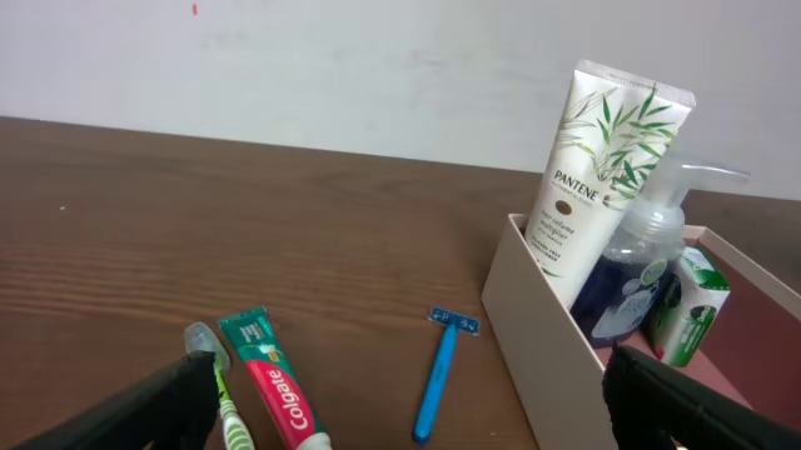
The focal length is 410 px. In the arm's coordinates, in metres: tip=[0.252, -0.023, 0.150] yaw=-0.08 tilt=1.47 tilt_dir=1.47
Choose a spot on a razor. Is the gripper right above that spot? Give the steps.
Razor: at (438, 374)
Spot straight below the gripper: below the image
Offset right in the image ≈ 0.050 m
Offset up in the image ≈ 0.121 m
Image right, in the arm's axes = (cos(yaw), sin(yaw)) = (cos(-0.08), sin(-0.08)) = (0.997, -0.080)
Image up, in the arm's axes = (-sin(yaw), cos(yaw)) = (0.080, 0.997)
Move = offset right × image right + offset up × image up = 0.050 × (0.997, -0.080) + 0.121 × (0.080, 0.997) = (0.060, 0.117) m
New position = tip + move = (0.252, -0.023) + (0.060, 0.117) = (0.312, 0.094) m
Length of the move = √(0.060² + 0.117²) = 0.131 m
Lined up (within 0.02 m)? 0.131 ≥ 0.02, so no
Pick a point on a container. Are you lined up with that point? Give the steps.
Container: at (551, 338)
Spot straight below the gripper: below the image
Offset right in the image ≈ 0.107 m
Offset up in the image ≈ 0.109 m
Image right, in the arm's axes = (cos(yaw), sin(yaw)) = (cos(-0.08), sin(-0.08)) = (0.997, -0.080)
Image up, in the arm's axes = (-sin(yaw), cos(yaw)) = (0.080, 0.997)
Move = offset right × image right + offset up × image up = 0.107 × (0.997, -0.080) + 0.109 × (0.080, 0.997) = (0.115, 0.100) m
New position = tip + move = (0.252, -0.023) + (0.115, 0.100) = (0.367, 0.077) m
Length of the move = √(0.115² + 0.100²) = 0.152 m
Lined up (within 0.02 m)? 0.152 ≥ 0.02, so no
